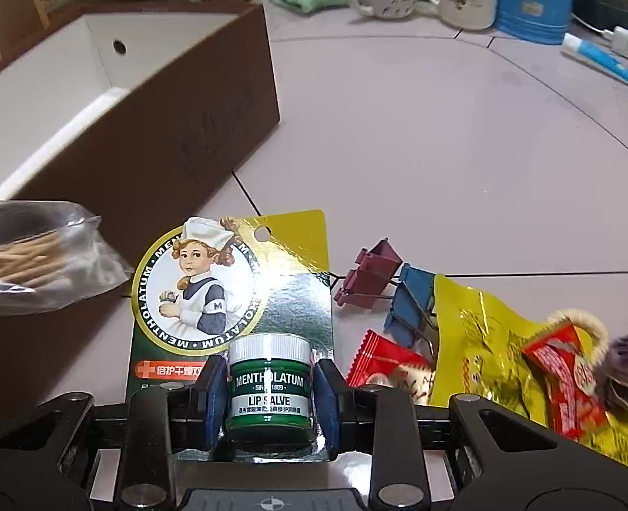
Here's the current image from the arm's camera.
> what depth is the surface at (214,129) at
Roughly 0.307 metres
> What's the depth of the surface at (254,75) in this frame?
Roughly 0.323 metres
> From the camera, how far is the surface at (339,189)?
Roughly 0.333 metres
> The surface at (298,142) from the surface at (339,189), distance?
Roughly 0.069 metres
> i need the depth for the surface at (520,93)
Roughly 0.410 metres
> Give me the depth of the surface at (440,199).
Roughly 0.321 metres
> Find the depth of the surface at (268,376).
Roughly 0.132 metres
